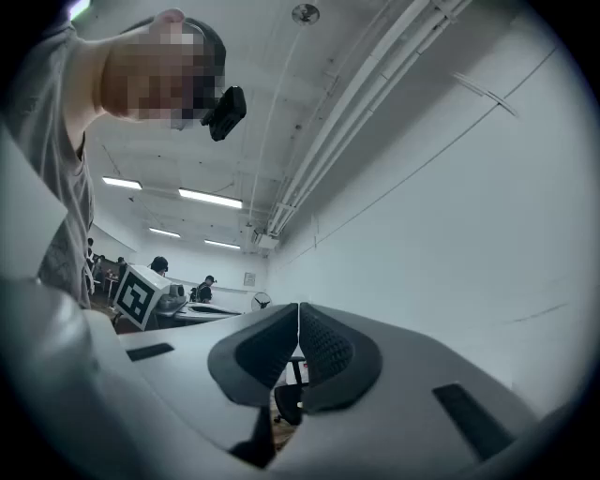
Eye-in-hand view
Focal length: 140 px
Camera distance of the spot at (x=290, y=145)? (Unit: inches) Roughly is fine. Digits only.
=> 91
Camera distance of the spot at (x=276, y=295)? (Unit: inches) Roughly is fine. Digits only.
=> 161
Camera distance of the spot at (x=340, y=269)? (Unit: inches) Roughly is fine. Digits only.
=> 61
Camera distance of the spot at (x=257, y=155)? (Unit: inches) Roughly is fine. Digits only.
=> 95
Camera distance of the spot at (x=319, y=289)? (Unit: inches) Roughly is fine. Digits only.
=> 75
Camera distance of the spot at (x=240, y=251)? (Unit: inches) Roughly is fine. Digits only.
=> 234
